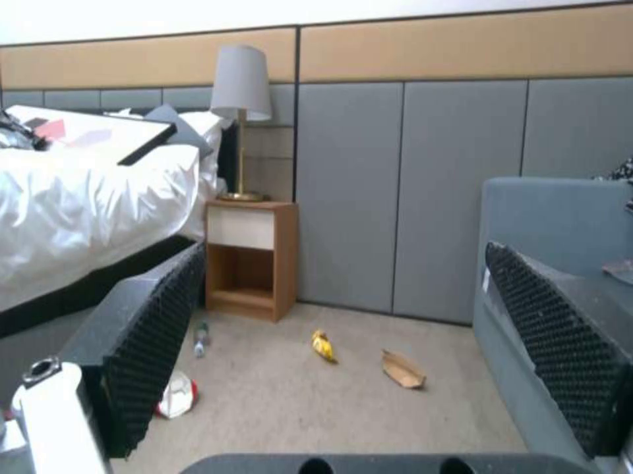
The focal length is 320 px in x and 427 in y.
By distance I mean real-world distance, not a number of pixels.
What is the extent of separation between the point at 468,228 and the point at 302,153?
857 millimetres

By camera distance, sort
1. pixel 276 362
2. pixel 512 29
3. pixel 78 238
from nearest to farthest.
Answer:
pixel 78 238, pixel 276 362, pixel 512 29

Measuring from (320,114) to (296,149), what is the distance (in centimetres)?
17.9

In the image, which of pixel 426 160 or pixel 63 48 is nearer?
pixel 426 160

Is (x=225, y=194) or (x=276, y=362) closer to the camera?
(x=276, y=362)

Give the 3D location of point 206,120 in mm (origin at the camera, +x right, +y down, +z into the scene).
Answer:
(-558, -444, 1627)

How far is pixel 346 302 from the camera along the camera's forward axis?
1691mm

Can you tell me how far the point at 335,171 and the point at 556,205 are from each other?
0.951m

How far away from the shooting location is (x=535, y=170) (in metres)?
1.405

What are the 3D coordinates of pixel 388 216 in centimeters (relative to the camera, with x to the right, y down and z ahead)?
(35.6, -7.3, 159.6)

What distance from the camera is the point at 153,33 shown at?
5.920 ft

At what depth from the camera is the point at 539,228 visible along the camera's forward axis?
1.288m

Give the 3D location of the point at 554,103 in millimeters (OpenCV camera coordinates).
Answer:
(1023, -431, 1363)

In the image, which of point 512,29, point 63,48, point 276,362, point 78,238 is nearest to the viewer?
point 78,238

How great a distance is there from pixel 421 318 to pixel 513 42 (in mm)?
1025

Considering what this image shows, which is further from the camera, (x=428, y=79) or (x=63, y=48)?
(x=63, y=48)

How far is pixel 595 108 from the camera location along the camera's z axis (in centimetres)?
132.6

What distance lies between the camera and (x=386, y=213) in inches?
62.89

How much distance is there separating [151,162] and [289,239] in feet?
2.159

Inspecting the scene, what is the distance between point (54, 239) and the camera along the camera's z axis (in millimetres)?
850

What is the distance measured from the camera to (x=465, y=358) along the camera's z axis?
124.0 cm

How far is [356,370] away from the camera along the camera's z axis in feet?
3.696

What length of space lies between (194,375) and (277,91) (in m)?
1.111
